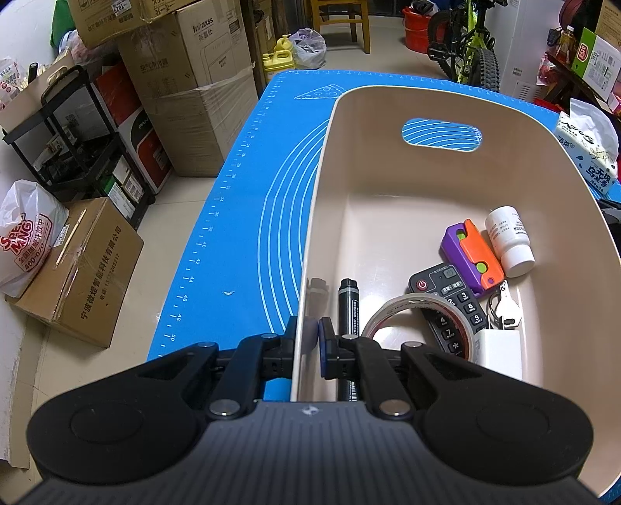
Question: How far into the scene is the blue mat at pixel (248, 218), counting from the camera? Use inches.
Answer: It's 11.6 inches away.

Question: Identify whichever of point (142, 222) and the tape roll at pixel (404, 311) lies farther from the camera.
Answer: Point (142, 222) is the farther one.

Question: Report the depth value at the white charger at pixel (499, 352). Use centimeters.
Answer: It's 16.0 centimeters away.

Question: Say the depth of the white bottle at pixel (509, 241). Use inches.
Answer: Maybe 8.6 inches.

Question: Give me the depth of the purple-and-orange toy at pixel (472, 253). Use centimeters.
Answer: About 23.0 centimeters.

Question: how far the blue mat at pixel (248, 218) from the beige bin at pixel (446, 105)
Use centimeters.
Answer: Just about 22.3 centimeters.

